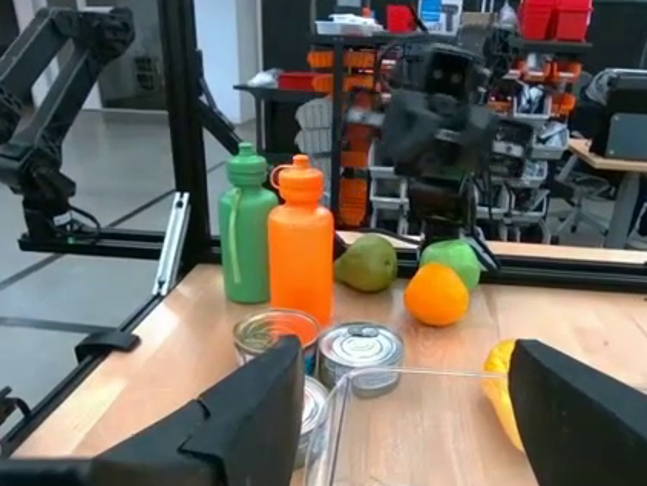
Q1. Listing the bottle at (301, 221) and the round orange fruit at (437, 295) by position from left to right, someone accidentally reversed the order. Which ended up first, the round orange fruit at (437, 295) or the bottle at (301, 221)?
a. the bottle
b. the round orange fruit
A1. b

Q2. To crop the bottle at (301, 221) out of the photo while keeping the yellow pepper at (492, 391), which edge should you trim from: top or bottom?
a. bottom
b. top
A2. b

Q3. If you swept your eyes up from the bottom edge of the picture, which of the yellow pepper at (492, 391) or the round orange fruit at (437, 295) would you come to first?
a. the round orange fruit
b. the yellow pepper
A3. b

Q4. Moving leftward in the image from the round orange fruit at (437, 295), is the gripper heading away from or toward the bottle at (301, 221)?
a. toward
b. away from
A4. a

